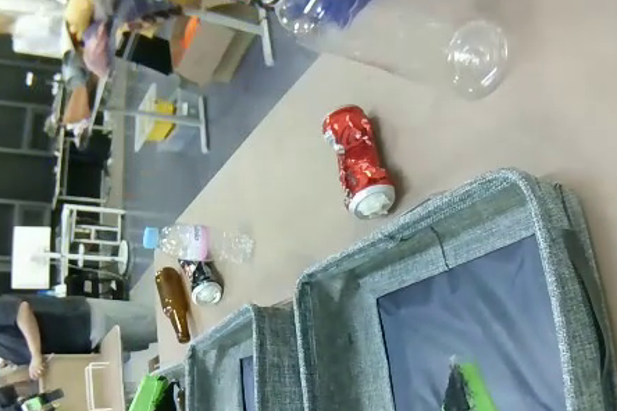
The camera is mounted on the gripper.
Input: Tell me if the red can @ [368, 188] is up or down from the dark can @ [202, 275] in this photo.
Output: up
Input: The dark can @ [202, 275] stays put; if you carried the red can @ [368, 188] there, would you move it right or left across the image?
Output: left
Input: Estimate the width of the red can @ [368, 188]: is it above 3 inches?
Output: no
Input: If the robot picked up the dark can @ [202, 275] and set it down at the red can @ [368, 188], would the object move farther from the camera or closer to the camera?
Output: closer
